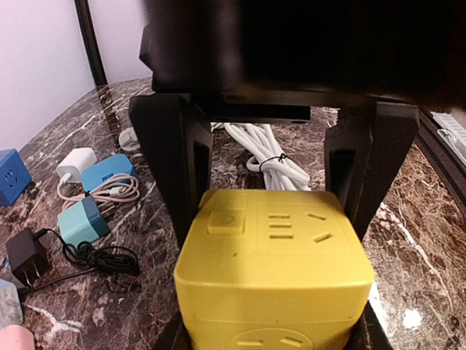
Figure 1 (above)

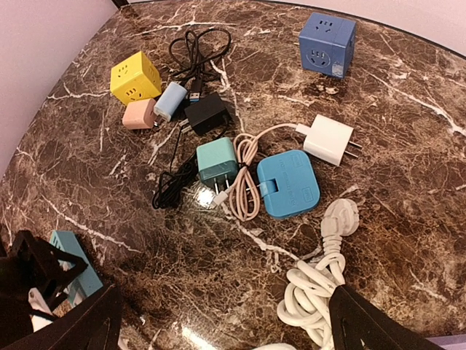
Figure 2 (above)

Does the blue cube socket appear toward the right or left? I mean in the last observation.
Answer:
right
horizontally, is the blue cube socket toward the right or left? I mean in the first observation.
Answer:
left
